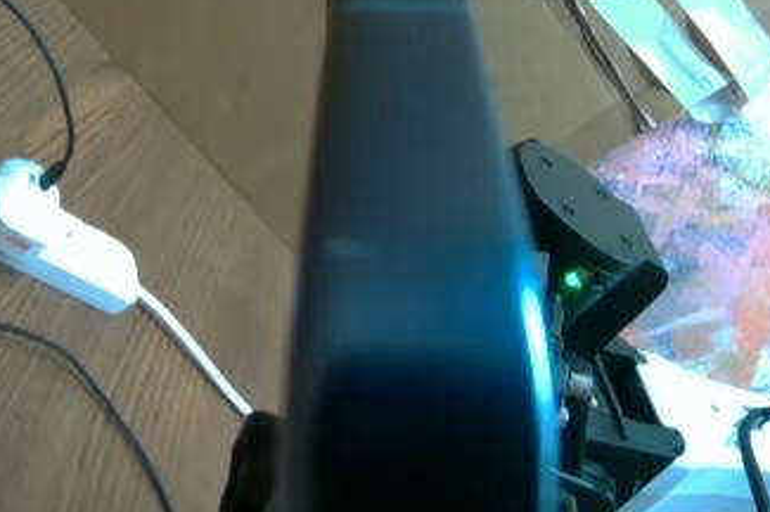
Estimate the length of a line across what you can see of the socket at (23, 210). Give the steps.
Actual span ≈ 6.6 cm
Edge pixels: (0, 259), (40, 176)
Apparent span = √((40 − 0)² + (259 − 176)²) = 92 px
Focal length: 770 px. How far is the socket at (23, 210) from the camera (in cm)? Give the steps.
Depth = focal length × actual span / apparent span = 770 × 6.6 / 92 = 55.2 cm
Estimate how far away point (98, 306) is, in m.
0.624
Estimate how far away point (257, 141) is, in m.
0.904
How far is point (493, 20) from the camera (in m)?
0.824
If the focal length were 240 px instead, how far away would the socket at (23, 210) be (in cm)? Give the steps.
Depth = focal length × actual span / apparent span = 240 × 6.6 / 92 = 17.2 cm
